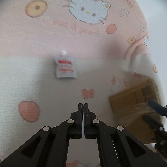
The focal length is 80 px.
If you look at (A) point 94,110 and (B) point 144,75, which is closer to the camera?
(A) point 94,110

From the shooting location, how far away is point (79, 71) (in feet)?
0.874

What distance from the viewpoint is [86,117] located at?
0.086 metres

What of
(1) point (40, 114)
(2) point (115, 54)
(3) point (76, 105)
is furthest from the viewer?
(2) point (115, 54)

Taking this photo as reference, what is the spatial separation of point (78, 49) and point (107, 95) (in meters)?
0.212

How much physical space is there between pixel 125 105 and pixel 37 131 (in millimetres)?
282

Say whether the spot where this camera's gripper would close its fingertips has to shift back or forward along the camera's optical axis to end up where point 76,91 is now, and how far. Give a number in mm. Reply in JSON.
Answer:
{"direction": "forward", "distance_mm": 104}

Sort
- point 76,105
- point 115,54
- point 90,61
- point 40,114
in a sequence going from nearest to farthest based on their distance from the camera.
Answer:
point 40,114 → point 76,105 → point 90,61 → point 115,54

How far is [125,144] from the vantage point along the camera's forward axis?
0.042 metres

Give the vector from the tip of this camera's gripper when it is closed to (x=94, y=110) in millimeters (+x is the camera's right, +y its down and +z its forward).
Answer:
(34, 48, 113)

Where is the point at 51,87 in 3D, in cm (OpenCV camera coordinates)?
(-8.4, 1.0, 19.7)

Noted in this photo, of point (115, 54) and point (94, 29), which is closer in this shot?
point (94, 29)

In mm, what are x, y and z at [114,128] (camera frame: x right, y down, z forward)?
(32, 47, 68)

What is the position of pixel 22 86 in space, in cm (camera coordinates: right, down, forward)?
(-15.1, 0.6, 15.2)

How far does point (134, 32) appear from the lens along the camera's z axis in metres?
0.341

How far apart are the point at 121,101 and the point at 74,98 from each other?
0.172 metres

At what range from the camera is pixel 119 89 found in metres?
0.371

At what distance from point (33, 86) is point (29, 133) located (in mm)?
116

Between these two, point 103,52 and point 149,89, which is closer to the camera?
point 149,89

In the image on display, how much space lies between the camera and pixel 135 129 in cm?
20.1

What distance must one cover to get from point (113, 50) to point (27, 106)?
47.1 cm

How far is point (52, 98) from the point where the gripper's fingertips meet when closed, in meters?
0.099

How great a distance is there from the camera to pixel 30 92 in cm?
16.0

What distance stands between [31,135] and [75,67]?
0.794 ft

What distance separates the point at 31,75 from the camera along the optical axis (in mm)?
173

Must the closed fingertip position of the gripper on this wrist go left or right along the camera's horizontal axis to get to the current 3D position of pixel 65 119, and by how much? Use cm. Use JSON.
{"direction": "left", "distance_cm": 4.9}

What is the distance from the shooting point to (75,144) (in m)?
0.166
